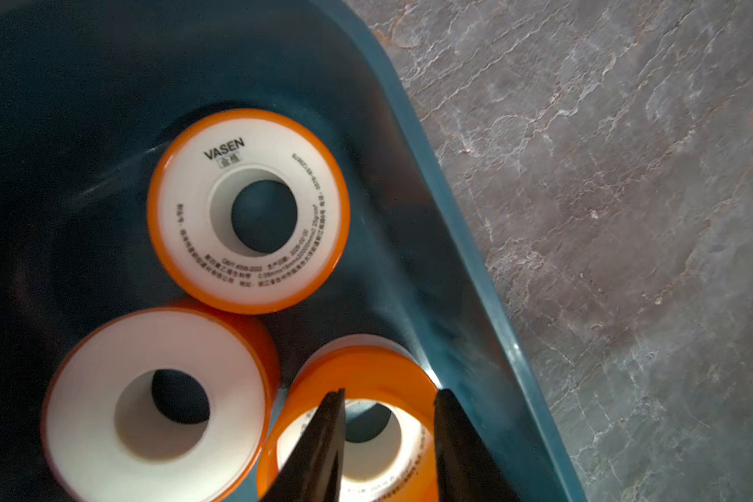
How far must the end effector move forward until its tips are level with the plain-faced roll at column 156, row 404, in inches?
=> Around 0.7 in
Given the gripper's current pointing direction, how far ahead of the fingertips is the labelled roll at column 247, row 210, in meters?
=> Around 0.057 m
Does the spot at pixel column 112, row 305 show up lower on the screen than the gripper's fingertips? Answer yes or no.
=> No
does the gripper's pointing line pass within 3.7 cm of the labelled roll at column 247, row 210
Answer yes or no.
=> No
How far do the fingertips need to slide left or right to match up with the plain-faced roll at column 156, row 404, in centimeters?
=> 9.7 cm to the left
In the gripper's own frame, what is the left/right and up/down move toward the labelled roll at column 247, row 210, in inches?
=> 2.4 in to the left, then 1.6 in up
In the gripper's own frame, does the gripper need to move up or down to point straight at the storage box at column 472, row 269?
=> Up
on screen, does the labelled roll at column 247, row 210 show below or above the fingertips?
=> Above
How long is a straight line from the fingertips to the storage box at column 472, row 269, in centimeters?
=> Around 5.0 cm
